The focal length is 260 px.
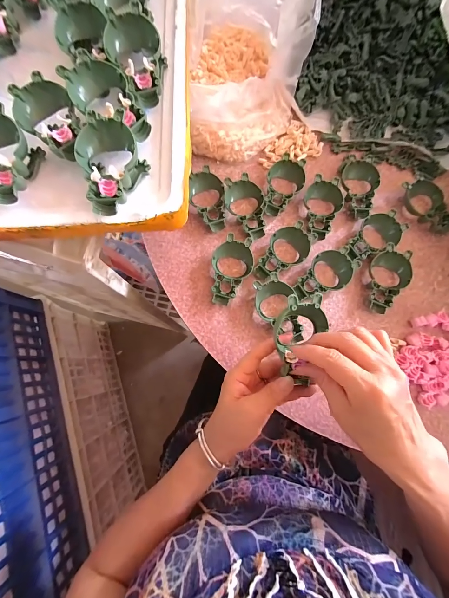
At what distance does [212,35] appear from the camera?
449mm

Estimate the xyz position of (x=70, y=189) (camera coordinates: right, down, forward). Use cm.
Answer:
(-17.5, -12.5, 29.8)

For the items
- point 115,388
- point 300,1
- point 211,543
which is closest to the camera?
point 211,543

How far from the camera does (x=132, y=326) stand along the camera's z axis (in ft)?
3.73

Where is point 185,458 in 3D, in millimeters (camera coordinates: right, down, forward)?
(-45, 183, 301)

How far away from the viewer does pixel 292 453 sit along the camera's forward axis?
0.38 meters

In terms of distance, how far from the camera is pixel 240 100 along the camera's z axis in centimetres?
41.5

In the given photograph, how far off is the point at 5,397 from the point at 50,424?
155 millimetres

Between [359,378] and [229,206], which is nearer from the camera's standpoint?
[359,378]

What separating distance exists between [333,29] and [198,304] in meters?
0.54

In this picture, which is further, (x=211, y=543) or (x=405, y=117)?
(x=405, y=117)

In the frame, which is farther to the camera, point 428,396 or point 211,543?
point 428,396

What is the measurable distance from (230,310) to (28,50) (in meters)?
0.44

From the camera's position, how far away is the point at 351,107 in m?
0.47

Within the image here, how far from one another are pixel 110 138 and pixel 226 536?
40.8 cm

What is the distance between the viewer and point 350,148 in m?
0.46

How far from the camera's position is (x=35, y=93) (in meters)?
0.28

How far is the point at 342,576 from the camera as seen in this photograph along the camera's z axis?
7.95 inches

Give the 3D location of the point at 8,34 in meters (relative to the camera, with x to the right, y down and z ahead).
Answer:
(-0.274, -0.336, 0.332)

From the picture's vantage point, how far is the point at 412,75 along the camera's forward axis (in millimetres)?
463

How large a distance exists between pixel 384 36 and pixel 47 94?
21.29 inches

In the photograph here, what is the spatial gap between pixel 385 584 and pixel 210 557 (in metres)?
0.14

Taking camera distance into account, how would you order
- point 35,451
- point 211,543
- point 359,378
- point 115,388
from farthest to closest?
point 115,388 → point 35,451 → point 211,543 → point 359,378
